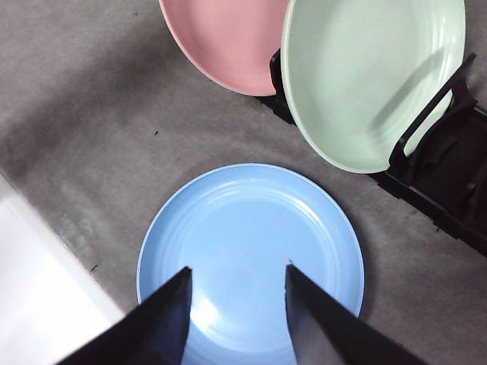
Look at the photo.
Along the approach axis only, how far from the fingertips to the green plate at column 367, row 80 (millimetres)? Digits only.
235
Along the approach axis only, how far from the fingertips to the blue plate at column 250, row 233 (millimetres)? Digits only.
206
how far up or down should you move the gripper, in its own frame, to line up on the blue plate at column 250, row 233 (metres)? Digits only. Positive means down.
0.091
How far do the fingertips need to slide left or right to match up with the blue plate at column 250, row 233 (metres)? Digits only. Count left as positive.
-0.013
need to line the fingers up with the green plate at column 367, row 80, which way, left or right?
right
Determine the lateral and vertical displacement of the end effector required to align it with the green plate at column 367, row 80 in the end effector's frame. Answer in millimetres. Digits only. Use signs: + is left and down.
(-116, -47)
